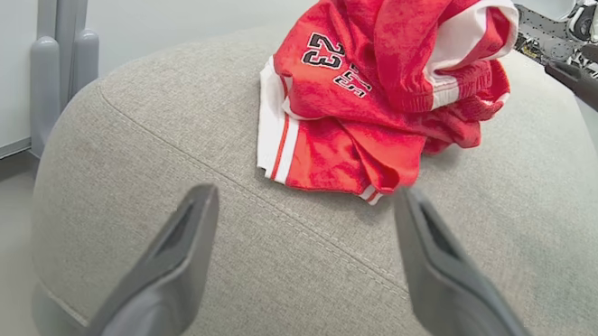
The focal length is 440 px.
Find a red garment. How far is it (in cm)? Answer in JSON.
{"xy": [383, 75], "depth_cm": 32.6}
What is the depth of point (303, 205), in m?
0.320
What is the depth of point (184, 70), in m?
0.402
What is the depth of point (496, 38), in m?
0.304
